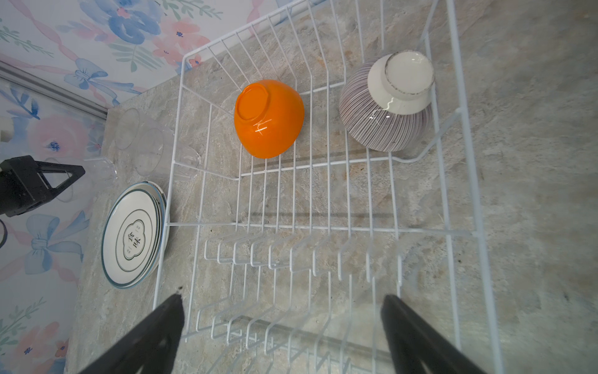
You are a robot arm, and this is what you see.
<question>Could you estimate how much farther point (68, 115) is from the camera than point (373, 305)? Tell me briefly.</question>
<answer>38.3 cm.</answer>
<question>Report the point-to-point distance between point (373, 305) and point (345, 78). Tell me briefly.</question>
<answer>Estimated: 29.4 cm.</answer>
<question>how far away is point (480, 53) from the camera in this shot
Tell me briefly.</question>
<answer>Maybe 25.2 cm.</answer>
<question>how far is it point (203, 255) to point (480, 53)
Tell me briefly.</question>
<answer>Around 49.2 cm, point to point.</answer>
